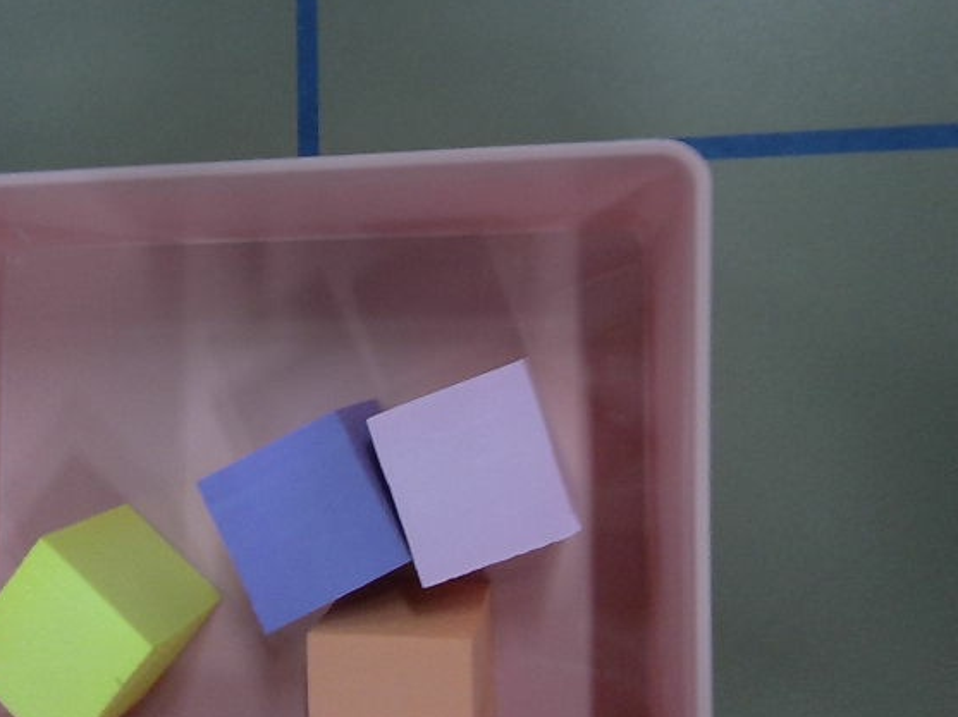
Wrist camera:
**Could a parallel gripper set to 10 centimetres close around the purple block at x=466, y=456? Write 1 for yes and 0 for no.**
1

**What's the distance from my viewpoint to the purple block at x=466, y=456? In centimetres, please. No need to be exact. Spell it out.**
Twenty-eight centimetres.

